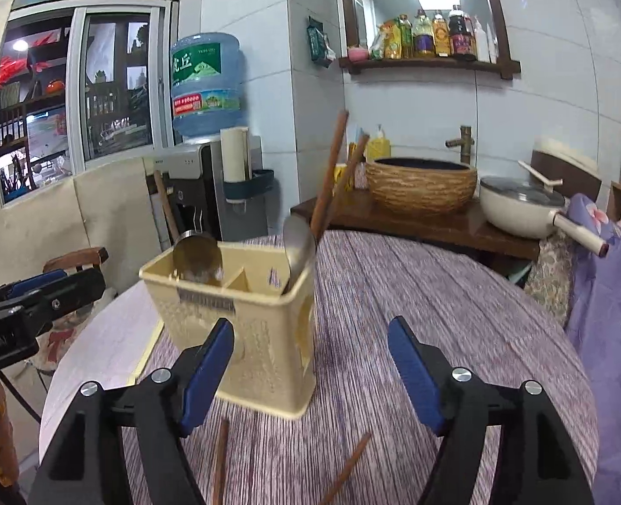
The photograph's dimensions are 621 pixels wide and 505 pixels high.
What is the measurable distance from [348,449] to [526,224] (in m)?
0.65

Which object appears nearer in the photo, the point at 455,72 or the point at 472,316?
the point at 472,316

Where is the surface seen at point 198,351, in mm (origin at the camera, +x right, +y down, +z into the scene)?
(-42, 37, 91)

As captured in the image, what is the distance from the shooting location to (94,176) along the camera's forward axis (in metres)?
0.69

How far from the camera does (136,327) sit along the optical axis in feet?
1.14

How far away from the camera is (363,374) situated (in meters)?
0.28

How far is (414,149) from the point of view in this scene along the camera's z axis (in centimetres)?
101.3

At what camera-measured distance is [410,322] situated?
34.7cm

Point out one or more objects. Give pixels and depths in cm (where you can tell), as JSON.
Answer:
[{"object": "cream plastic utensil basket", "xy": [261, 344], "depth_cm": 18.3}, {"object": "white pot", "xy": [525, 208], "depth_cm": 50.2}, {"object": "bronze spoon", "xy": [197, 256], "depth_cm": 23.2}, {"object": "floral purple cloth", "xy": [617, 309]}, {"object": "woven basin", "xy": [421, 182], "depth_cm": 66.8}, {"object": "silver spoon", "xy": [299, 248], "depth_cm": 18.1}]

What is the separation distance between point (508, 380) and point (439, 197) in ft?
1.83

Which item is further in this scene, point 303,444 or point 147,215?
point 147,215

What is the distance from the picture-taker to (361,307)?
0.39m

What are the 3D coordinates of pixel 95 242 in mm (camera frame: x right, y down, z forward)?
(-763, -34, 739)

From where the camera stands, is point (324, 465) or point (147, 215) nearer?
point (324, 465)

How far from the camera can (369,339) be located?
1.069ft

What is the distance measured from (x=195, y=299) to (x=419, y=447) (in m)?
0.23

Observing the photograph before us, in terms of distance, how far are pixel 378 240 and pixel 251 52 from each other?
0.82 metres

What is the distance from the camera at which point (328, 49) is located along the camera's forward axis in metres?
0.78
